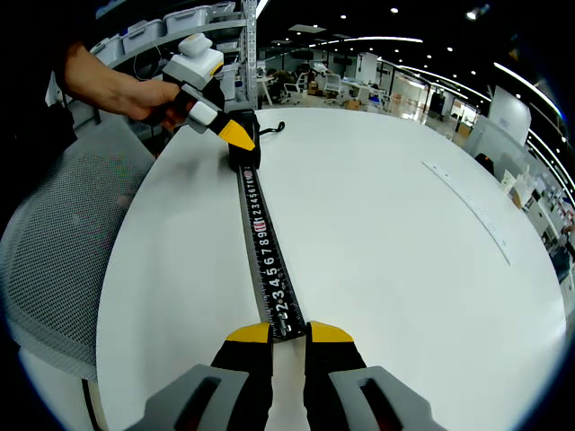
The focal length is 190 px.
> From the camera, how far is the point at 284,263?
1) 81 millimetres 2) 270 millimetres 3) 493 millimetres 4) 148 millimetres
4
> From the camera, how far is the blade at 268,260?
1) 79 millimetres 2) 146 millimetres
2
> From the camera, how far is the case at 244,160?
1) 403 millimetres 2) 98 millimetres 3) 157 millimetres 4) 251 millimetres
4
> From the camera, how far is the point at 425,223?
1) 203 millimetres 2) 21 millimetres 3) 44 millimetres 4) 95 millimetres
1
